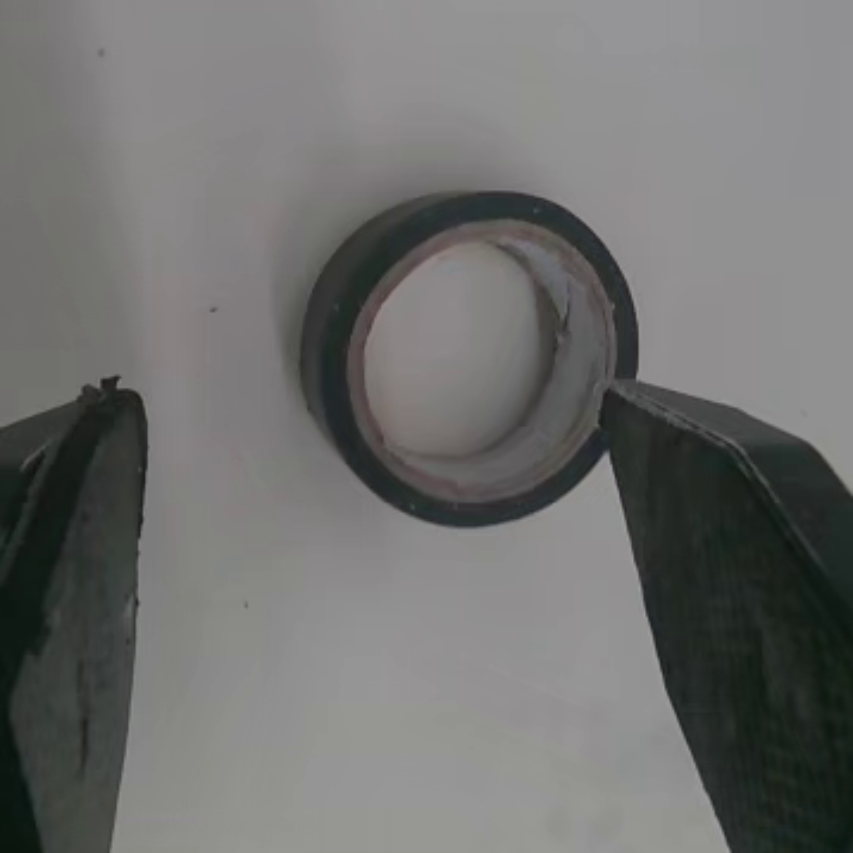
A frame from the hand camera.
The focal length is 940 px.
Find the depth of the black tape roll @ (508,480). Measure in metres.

0.146 m

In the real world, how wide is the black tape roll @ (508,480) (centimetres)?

5.3 cm

